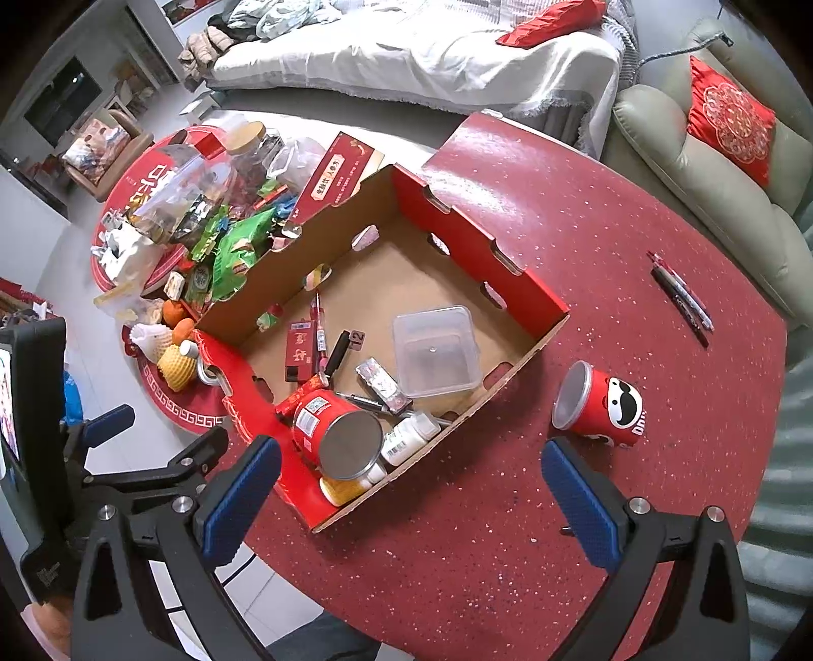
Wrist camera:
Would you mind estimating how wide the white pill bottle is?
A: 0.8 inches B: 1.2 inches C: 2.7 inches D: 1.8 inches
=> B: 1.2 inches
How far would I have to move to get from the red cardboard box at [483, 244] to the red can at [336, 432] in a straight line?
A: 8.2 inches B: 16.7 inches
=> A: 8.2 inches
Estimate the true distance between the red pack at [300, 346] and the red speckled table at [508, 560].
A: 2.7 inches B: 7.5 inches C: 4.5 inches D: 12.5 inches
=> D: 12.5 inches
